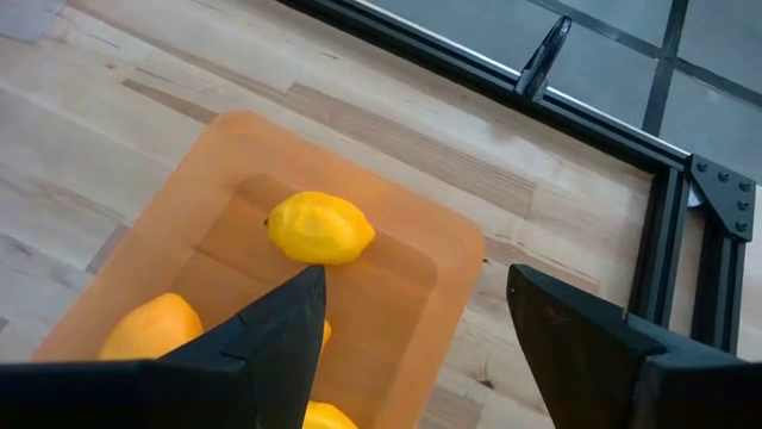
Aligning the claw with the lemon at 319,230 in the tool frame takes 5.5 centimetres to the left and 4.0 centimetres down.
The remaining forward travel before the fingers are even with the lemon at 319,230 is 13.2 centimetres.
